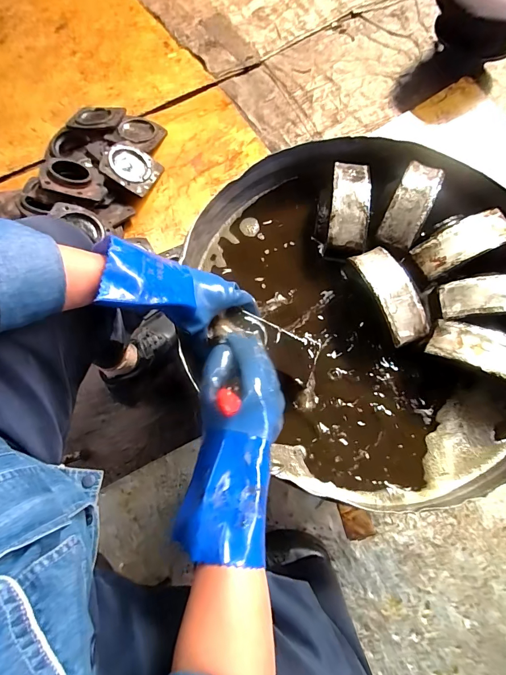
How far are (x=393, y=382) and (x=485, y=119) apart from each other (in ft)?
3.904

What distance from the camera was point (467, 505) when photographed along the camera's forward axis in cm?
77.7

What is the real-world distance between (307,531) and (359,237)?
60.8 cm

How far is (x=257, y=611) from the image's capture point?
29.0cm

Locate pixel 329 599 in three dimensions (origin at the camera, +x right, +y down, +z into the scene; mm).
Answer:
(104, 356, 477)

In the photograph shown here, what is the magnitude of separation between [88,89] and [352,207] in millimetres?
1377

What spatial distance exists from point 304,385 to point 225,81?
52.49 inches

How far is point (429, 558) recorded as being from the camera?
29.26 inches

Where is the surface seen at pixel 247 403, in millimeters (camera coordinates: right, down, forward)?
(-6, 69, 366)

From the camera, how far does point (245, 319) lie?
516 millimetres

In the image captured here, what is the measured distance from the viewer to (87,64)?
1460 mm

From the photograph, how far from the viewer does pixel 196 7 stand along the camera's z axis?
5.198ft

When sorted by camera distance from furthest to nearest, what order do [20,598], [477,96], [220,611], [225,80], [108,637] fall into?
[225,80], [477,96], [108,637], [220,611], [20,598]

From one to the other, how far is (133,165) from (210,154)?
0.262 meters

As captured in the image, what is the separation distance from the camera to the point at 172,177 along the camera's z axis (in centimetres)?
116.2

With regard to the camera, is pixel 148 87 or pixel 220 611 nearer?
pixel 220 611

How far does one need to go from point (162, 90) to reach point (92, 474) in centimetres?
142.5

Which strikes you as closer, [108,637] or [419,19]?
[108,637]

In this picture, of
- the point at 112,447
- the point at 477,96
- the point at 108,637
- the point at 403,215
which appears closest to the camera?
the point at 108,637

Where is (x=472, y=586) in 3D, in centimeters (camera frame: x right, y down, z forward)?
(45.5, 51.5, 72.7)

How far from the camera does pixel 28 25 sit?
1.687 metres

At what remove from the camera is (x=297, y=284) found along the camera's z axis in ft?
1.971
